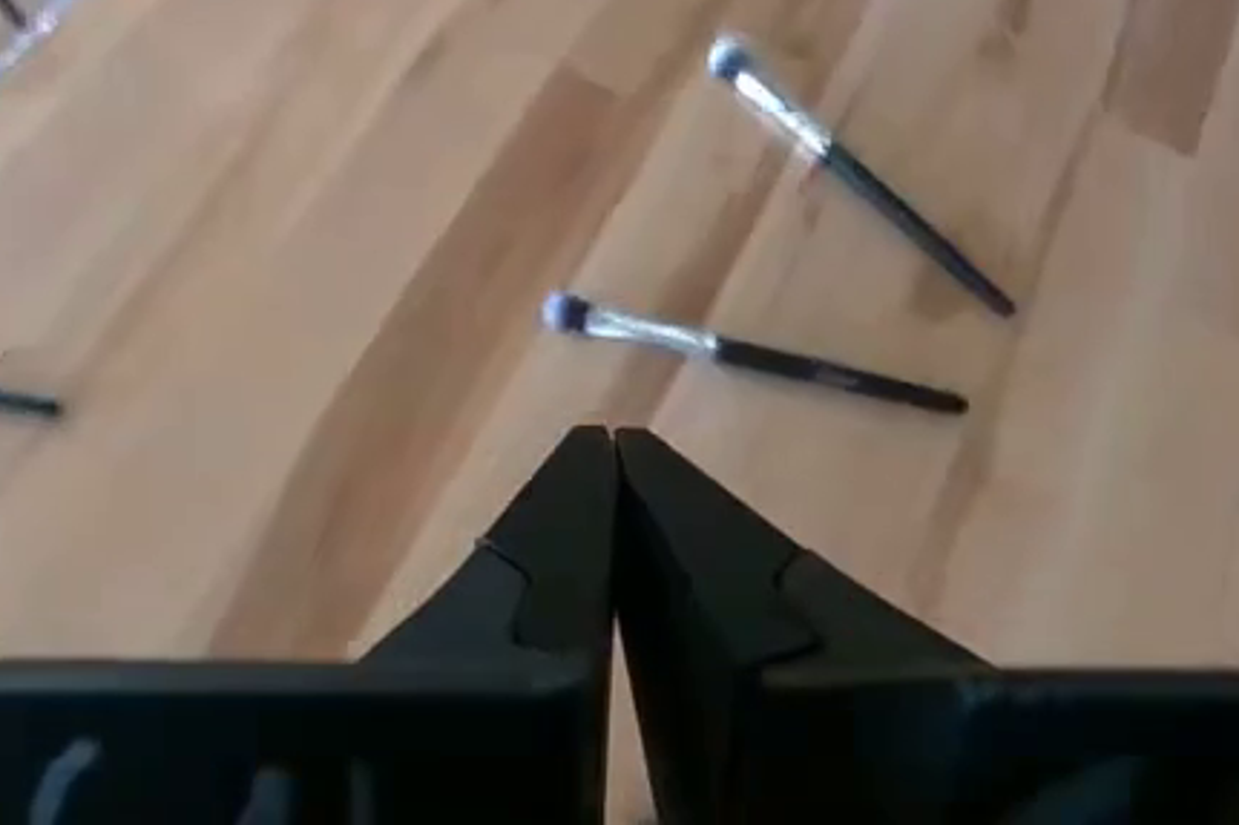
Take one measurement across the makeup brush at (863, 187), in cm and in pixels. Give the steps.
Actual size ≈ 13.6 cm
Endpoints: (713, 45), (994, 312)
Apparent size = √((994 − 713)² + (312 − 45)²) = 388 px
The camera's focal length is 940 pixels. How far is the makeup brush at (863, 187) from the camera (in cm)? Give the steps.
Distance from the camera = focal length × actual size ÷ apparent size = 940 × 13.6 ÷ 388 = 32.9 cm
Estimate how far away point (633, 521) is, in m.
0.085
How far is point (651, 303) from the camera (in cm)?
30.2
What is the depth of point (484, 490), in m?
0.275
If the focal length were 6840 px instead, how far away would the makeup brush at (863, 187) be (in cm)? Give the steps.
Distance from the camera = focal length × actual size ÷ apparent size = 6840 × 13.6 ÷ 388 = 239.8 cm
